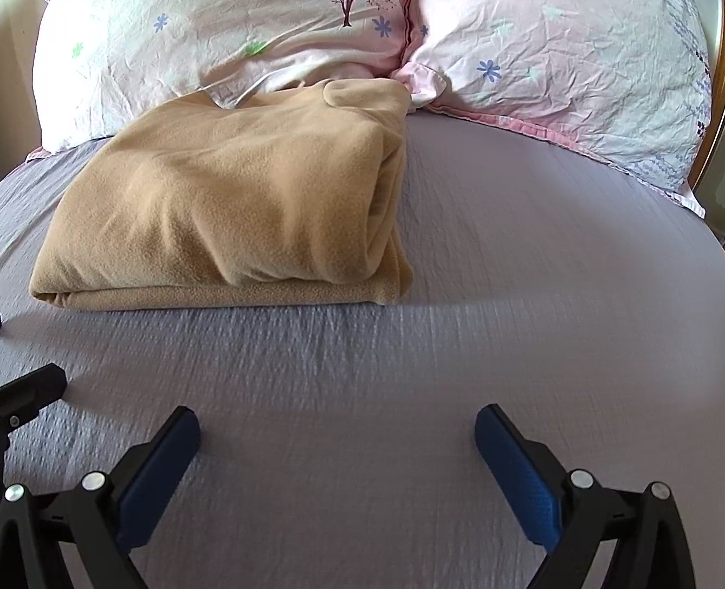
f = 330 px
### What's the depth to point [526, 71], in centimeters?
25.7 centimeters, roughly.

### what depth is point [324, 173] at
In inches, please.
Roughly 4.1 inches from the viewpoint.

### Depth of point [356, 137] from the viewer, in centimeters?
About 11.4 centimeters from the camera.

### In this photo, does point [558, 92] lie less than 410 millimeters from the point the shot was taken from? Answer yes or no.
yes

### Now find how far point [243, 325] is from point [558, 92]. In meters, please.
Around 0.378 meters, point to point.

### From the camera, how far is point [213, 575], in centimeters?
I'd estimate 7.2 centimeters.

